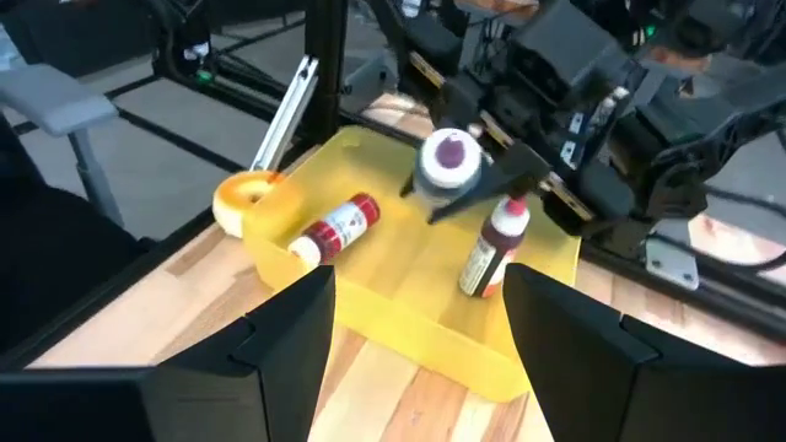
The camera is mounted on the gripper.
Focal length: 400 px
Is the yellow tray at (405, 276) less than 400 mm away from the gripper tips or not? Return a boolean.
Answer:
true
Is the red-labelled bottle at (334, 230) less than 200 mm away from the gripper tips or not? Return a boolean.
Answer:
false
